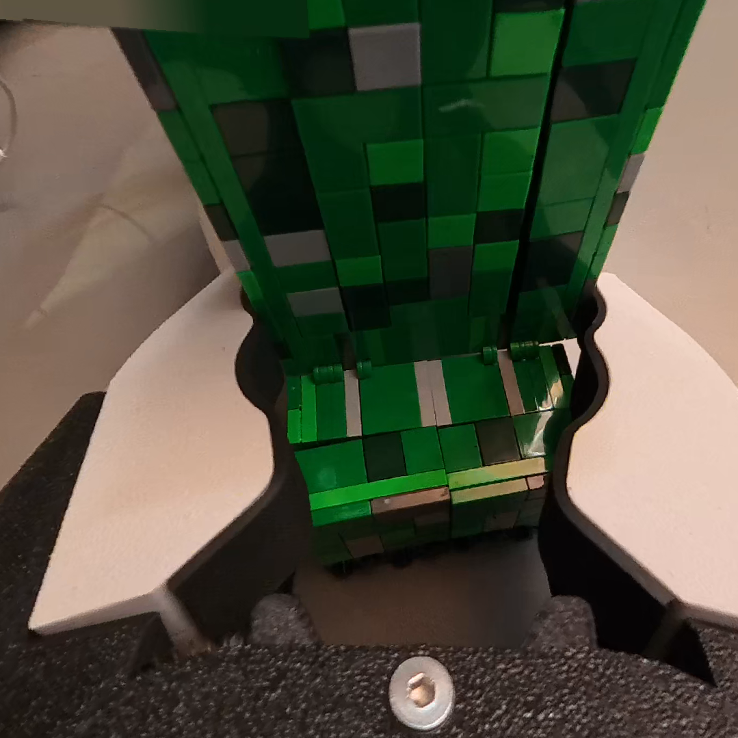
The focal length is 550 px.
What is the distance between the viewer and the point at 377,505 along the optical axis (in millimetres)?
119

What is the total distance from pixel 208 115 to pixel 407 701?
2.70 inches

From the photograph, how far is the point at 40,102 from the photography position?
26.6 centimetres

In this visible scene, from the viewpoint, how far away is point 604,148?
7.6cm

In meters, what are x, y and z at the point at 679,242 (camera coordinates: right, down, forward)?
(0.115, -0.048, 0.189)

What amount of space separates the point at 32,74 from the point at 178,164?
0.111 metres

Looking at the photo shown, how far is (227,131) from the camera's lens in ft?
0.234

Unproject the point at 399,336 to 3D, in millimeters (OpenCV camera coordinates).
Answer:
(7, -8, 119)

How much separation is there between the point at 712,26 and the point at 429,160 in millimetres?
269

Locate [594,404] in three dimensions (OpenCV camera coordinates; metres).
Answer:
(0.037, 0.005, 0.088)

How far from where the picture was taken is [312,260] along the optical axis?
95 millimetres

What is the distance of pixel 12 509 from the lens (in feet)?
0.252

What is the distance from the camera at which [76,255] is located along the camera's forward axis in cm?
22.1

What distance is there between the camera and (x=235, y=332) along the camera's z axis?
0.341 feet

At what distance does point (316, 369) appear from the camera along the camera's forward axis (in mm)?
129
